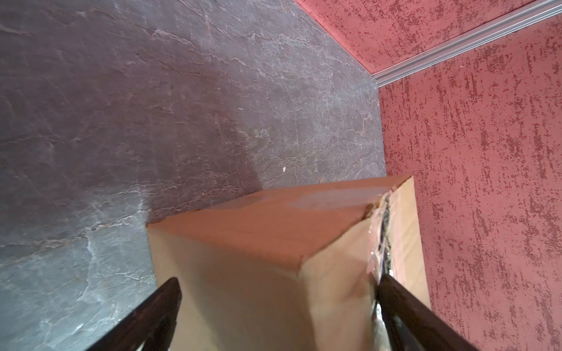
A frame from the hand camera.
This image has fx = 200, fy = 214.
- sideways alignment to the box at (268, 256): left by 0.3cm
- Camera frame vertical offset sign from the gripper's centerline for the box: up
